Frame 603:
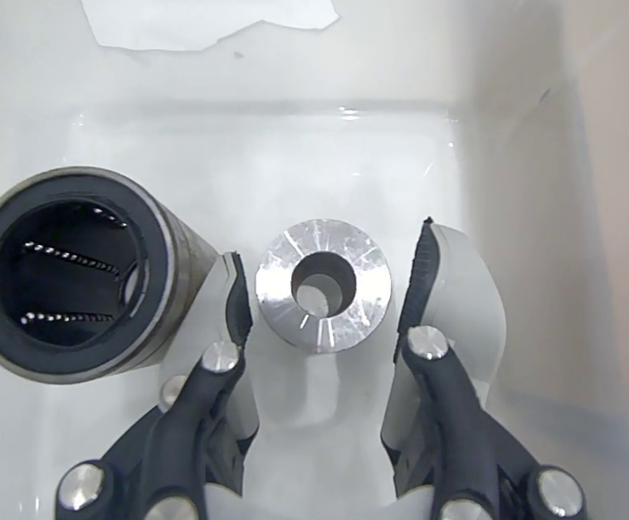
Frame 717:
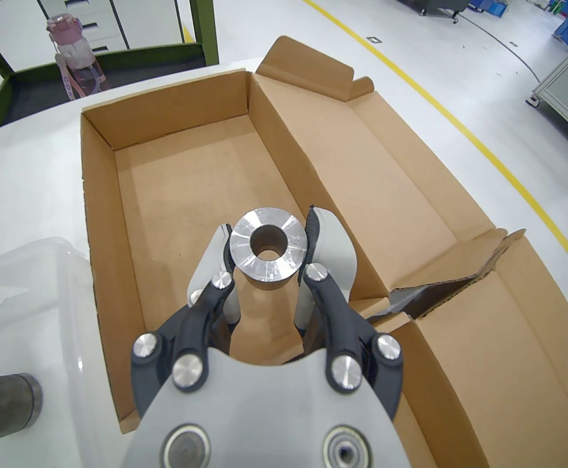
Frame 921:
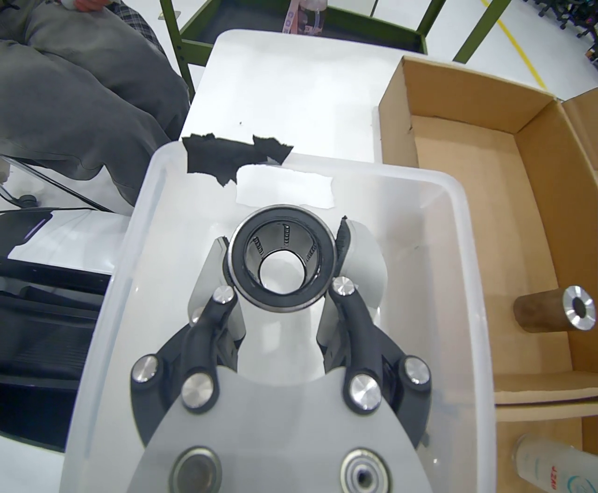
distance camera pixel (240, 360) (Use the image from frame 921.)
Maybe 0.186 m.
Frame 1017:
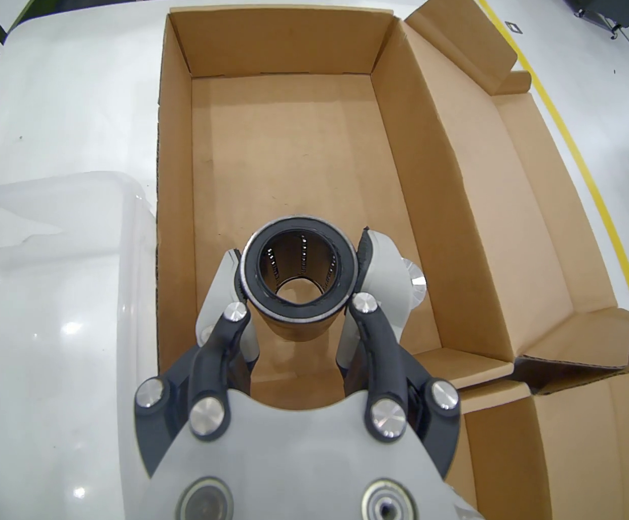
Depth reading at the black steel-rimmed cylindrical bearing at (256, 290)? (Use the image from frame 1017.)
Close to 0.100 m.
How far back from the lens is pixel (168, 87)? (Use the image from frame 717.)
About 0.254 m.
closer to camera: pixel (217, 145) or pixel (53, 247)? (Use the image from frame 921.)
Pixel (217, 145) is nearer the lens.
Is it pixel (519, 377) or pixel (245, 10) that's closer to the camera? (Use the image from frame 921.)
It's pixel (519, 377).
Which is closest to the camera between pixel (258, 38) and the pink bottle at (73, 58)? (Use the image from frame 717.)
The pink bottle at (73, 58).
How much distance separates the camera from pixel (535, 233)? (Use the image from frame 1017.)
Around 0.248 m.
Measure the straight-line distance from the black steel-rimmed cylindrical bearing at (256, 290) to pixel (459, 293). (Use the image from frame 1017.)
I get 0.164 m.
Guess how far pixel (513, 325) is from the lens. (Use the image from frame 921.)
Depth: 0.202 m.
